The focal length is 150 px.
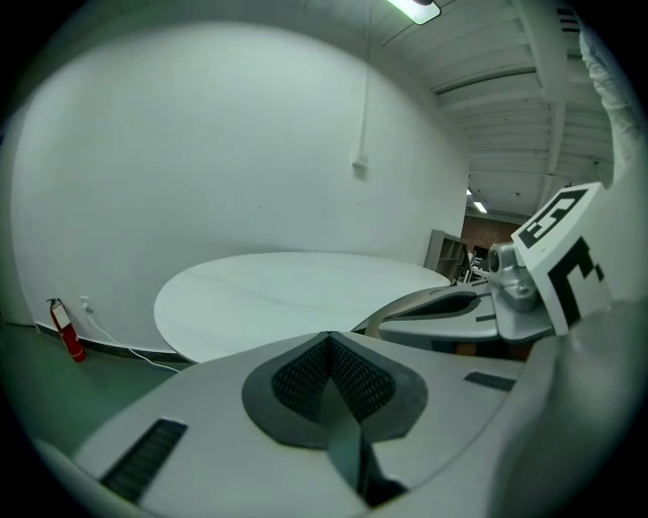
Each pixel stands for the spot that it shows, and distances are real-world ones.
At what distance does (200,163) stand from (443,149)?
1.990 m

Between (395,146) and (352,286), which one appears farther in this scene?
(395,146)

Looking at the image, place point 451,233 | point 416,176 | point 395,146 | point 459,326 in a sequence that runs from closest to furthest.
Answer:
1. point 459,326
2. point 395,146
3. point 416,176
4. point 451,233

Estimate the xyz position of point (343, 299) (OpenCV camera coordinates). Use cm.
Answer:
(4.7, 10.7, 38.3)

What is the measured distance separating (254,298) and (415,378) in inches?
13.62

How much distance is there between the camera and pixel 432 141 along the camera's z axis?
3.370ft

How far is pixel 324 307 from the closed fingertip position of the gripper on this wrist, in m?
0.238

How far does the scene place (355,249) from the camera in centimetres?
96.8

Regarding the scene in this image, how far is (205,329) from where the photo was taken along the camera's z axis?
0.669 feet

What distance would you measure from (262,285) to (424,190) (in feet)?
4.653

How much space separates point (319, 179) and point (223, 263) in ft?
1.988

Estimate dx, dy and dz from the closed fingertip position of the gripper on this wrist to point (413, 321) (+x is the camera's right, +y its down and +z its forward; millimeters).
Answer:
(57, -7, -10)

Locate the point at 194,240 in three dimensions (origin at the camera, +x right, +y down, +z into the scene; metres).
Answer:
(-0.600, -0.085, 0.578)

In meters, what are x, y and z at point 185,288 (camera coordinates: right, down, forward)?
(-0.341, 0.074, 0.295)

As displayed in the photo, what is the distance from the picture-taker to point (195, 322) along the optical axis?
0.692 feet

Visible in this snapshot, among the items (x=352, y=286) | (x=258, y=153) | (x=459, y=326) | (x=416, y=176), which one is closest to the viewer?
(x=459, y=326)

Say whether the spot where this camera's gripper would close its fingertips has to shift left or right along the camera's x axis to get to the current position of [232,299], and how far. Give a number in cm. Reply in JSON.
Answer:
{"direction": "left", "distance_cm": 21.4}

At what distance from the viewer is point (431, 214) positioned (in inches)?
49.13

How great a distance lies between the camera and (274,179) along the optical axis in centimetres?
66.0

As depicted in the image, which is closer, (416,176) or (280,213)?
(280,213)

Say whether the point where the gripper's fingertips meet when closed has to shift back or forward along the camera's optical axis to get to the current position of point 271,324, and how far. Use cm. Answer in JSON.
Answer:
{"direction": "forward", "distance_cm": 14.7}

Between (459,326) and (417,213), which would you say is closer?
(459,326)

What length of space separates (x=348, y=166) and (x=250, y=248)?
2.285 ft

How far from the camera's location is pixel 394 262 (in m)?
0.900

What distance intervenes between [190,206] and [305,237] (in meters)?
0.575

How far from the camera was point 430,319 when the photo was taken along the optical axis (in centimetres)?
9.0

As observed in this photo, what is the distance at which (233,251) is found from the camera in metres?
0.671
